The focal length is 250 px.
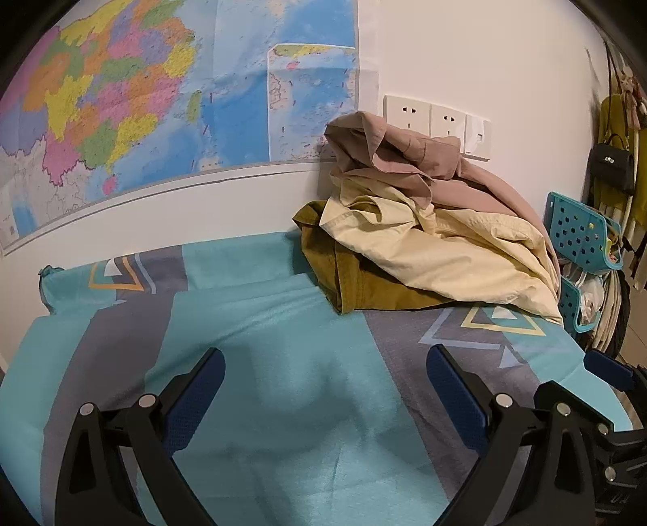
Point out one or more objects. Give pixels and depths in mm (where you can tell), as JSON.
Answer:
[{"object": "dusty pink garment", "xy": [409, 158], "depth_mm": 268}, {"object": "cream garment", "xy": [445, 251], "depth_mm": 271}, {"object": "map poster", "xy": [141, 101]}, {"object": "black handbag", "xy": [610, 161]}]

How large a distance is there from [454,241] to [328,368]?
0.22 m

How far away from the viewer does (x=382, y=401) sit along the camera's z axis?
20.5cm

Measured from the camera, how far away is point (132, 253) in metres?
0.34

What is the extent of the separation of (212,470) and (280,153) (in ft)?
1.28

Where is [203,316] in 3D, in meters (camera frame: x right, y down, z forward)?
(-0.157, 0.049, 0.295)

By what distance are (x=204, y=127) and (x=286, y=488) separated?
427 millimetres

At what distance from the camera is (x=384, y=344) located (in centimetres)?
26.3

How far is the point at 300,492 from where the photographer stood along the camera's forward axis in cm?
13.5

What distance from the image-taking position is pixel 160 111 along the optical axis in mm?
243

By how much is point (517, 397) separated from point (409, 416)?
127 millimetres

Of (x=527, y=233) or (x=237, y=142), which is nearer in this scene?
(x=527, y=233)

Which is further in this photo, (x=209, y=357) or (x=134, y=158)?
(x=134, y=158)

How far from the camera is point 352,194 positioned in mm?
330

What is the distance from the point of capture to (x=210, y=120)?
0.28m

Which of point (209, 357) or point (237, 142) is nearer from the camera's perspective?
point (209, 357)

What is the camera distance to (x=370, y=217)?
26.1cm

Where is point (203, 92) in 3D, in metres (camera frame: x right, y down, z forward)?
(-0.171, -0.264, 0.248)
